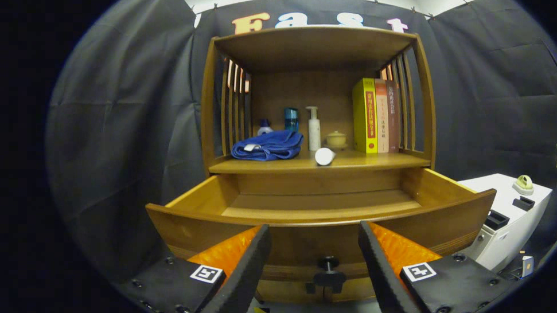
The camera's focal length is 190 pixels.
Seen from the camera, the small lidded pot at 337,139 lies at a depth of six hundred fifty-seven millimetres.
From the look of it, the pump bottle at 314,128 is seven hundred nine millimetres from the camera.
The distance of the small lidded pot at 337,139 from the pump bottle at 314,128 is about one hundred six millimetres.
Along the camera's viewing axis, the surface at 295,163 is four hundred fifty-three millimetres out.
